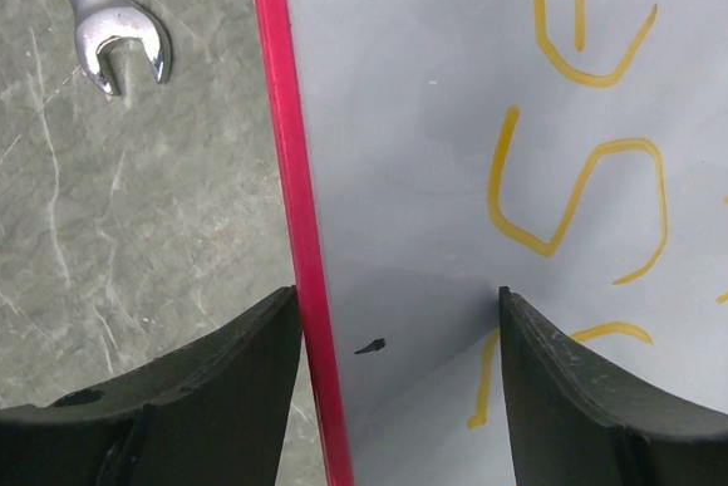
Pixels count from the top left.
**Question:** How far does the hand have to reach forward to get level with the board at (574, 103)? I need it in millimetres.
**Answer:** The board is 52 millimetres ahead.

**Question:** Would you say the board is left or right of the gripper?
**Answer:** Going by the photo, right.

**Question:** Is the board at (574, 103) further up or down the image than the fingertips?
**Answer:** The board at (574, 103) is further up in the image.

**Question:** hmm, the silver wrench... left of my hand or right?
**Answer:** Left, as far as I can tell.

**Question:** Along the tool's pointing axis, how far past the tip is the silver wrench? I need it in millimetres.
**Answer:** Still 165 millimetres.

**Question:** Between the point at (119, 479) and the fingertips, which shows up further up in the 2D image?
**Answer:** In the 2D image, the fingertips appear further up.

